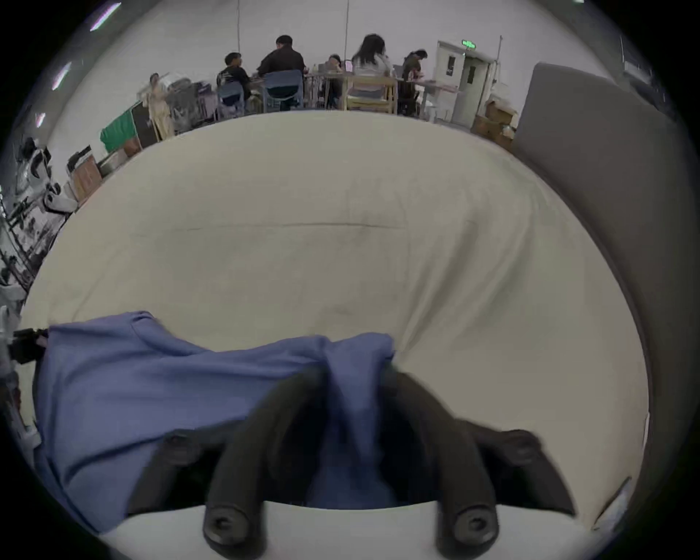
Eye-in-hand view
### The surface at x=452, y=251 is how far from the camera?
189mm

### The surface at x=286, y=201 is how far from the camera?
225mm

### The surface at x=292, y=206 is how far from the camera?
219mm

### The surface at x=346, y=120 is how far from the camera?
545mm

